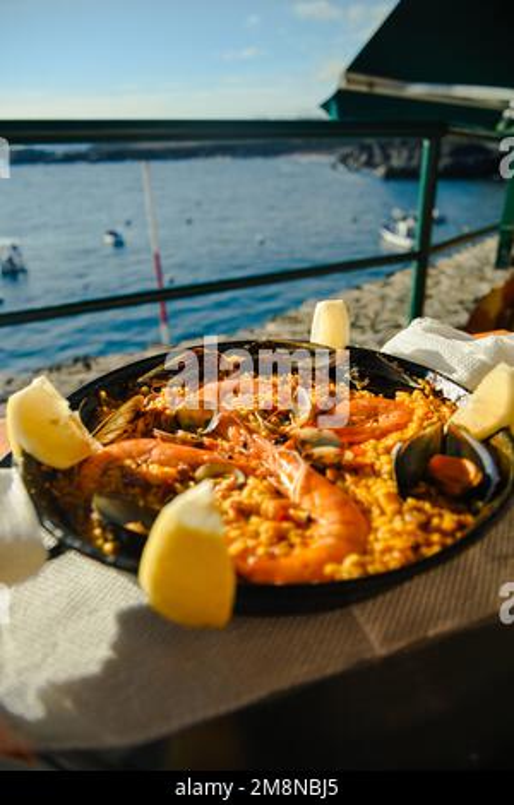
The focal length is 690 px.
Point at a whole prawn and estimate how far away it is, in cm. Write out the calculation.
Position in the image: (312, 497)
Opposite edges: (233, 415), (324, 578)
Span in the image = sqrt((324 - 233)^2 + (578 - 415)^2) = 187 px
Physical span ≈ 10.3 cm
Distance = focal length * physical span / span in the image = 690 * 10.3 / 187 = 38.0 cm
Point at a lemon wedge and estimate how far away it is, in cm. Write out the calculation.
Position in the image: (189, 562)
Opposite edges: (185, 492), (192, 626)
Span in the image = sqrt((192 - 185)^2 + (626 - 492)^2) = 134 px
Physical span ≈ 6.1 cm
Distance = focal length * physical span / span in the image = 690 * 6.1 / 134 = 31.4 cm
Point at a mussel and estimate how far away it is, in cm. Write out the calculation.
Position in the image: (448, 463)
Opposite edges: (394, 454), (499, 473)
Span in the image = sqrt((499 - 394)^2 + (473 - 454)^2) = 107 px
Physical span ≈ 6.3 cm
Distance = focal length * physical span / span in the image = 690 * 6.3 / 107 = 40.6 cm
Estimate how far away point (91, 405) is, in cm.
47.3
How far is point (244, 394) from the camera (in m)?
0.514
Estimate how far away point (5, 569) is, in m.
0.364
